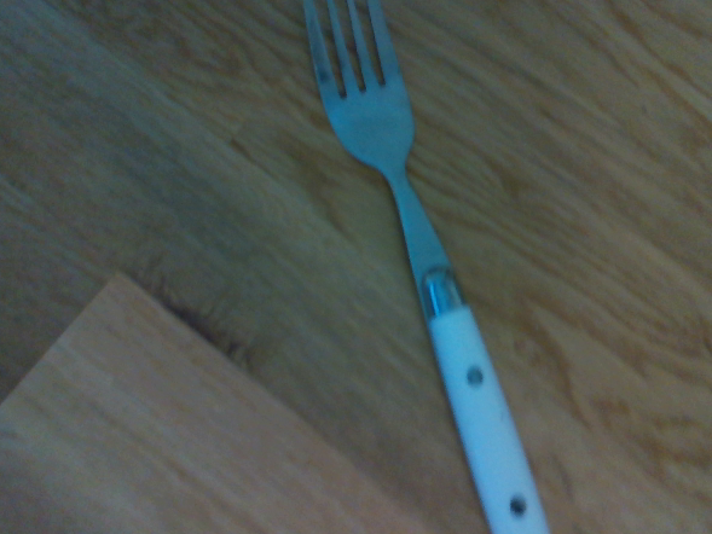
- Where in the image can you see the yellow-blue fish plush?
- The camera can't see the yellow-blue fish plush from here.
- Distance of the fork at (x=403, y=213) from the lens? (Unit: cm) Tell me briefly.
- The camera sees the fork at (x=403, y=213) at a depth of 23.1 centimeters.
